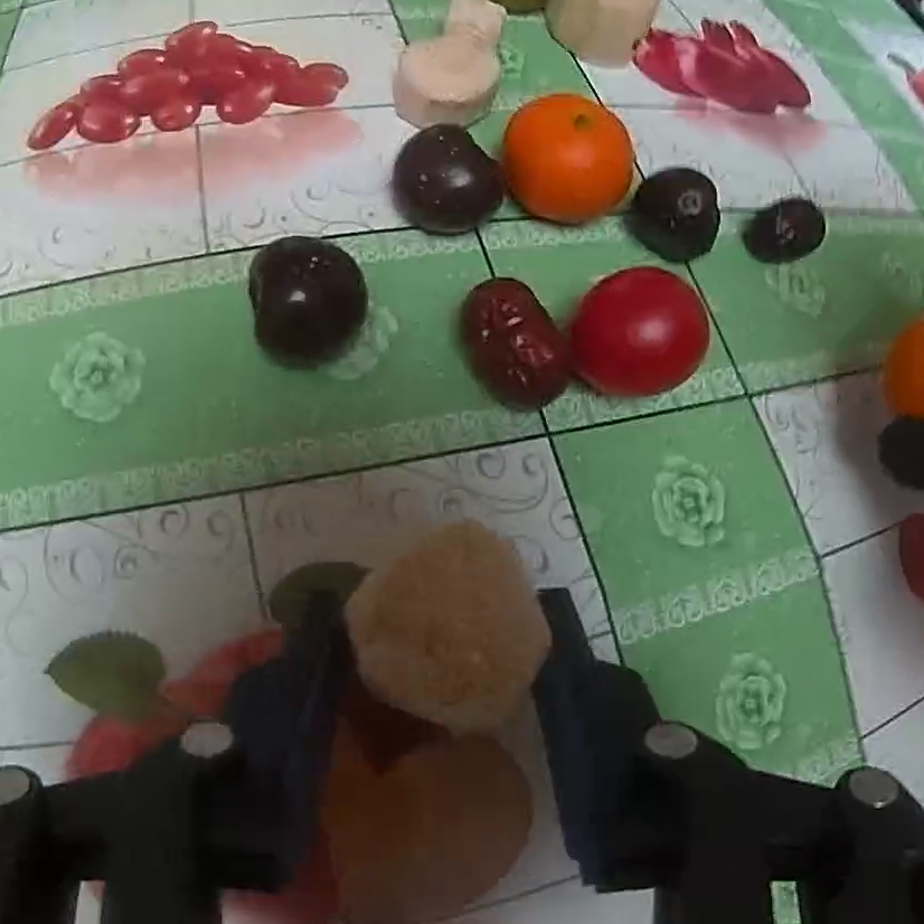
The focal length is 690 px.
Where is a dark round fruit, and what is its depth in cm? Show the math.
Location: (305, 289)
Opposite edges: (308, 237), (308, 365)
Apparent size = 365 - 237 = 128 px
Real size ≈ 2.6 cm
Depth = focal length × real size / apparent size = 690 × 2.6 / 128 = 14.0 cm
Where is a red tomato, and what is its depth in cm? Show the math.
Location: (641, 330)
Opposite edges: (639, 266), (639, 395)
Apparent size = 395 - 266 = 129 px
Real size ≈ 2.8 cm
Depth = focal length × real size / apparent size = 690 × 2.8 / 129 = 15.0 cm
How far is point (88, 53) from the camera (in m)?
0.177
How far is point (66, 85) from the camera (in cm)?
17.0
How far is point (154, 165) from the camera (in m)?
0.163
